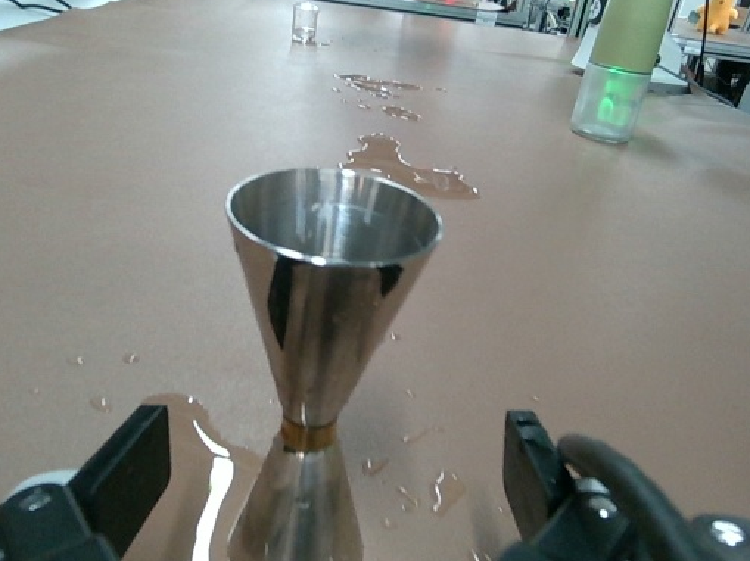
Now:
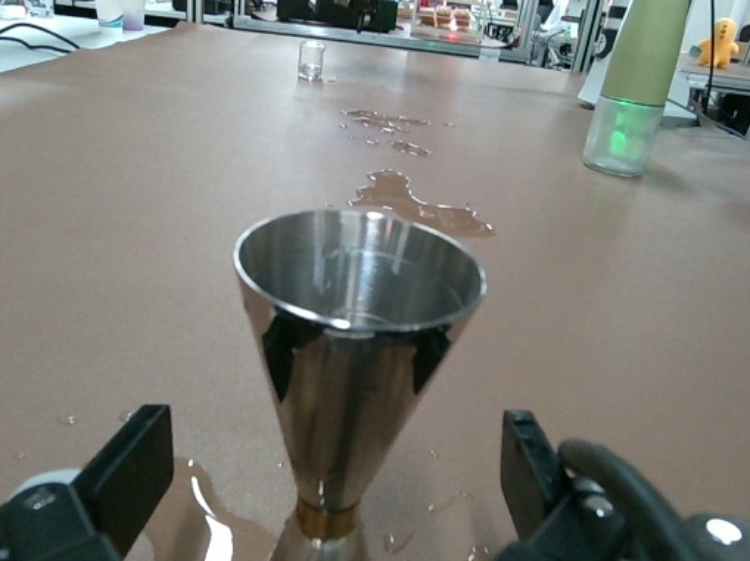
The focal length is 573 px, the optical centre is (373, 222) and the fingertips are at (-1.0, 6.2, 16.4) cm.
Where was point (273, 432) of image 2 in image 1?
[264, 373]
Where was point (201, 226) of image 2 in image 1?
[196, 186]
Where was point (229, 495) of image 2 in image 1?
[224, 426]
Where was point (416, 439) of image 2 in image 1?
[394, 381]
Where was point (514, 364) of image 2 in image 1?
[491, 318]
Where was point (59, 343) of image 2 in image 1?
[65, 293]
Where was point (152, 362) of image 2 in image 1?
[152, 311]
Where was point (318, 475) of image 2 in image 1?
[300, 396]
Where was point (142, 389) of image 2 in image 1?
[143, 334]
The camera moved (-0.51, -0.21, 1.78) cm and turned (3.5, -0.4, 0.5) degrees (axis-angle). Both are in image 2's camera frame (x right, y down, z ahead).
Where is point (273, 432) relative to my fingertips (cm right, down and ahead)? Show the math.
Match in image 1: (264, 373)
Lens distortion: small
Without the rotation = (264, 373) rotated by (-3.5, 0.4, -0.5) degrees = (268, 412)
Parallax in y = 412 − 432 = -20 px
Pixels from centre = 412 − 222 = 190 px
Depth = (focal length × move down − pixels from centre × move ahead) / parallax = (573 × (-0.21) − 190 × 1.78) / (-20) = (-120.33 − 338.2) / (-20) = -458.53 / (-20) = 22.9 cm
Right of the camera = (x − centre x) × depth / focal length = (273 − 373) × 22.9 / 573 = -4.0 cm
Down from the camera = (y − centre y) × depth / focal length = (432 − 222) × 22.9 / 573 = 8.4 cm
Offset = (right, down, depth) − fingertips = (-4.0, 8.4, 22.9) − (-1.0, 6.2, 16.4) = (-3.0, 2.2, 6.5) cm
Between the fingers? no
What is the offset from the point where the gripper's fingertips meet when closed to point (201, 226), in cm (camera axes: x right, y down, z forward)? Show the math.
Match in image 1: (196, 186)
Lens distortion: small
Without the rotation = (196, 186) rotated by (-3.5, 0.4, -0.5) degrees = (201, 223)
Parallax in y = 223 − 226 = -3 px, too small to triangulate
Depth ≈ 39.7 cm
Right of the camera = (x − centre x) × depth / focal length = (201 − 373) × 39.7 / 573 = -11.9 cm
Down from the camera = (y − centre y) × depth / focal length = (226 − 222) × 39.7 / 573 = 0.3 cm
Offset = (right, down, depth) − fingertips = (-11.9, 0.3, 39.7) − (-1.0, 6.2, 16.4) = (-10.9, -5.9, 23.3) cm
Between the fingers? no
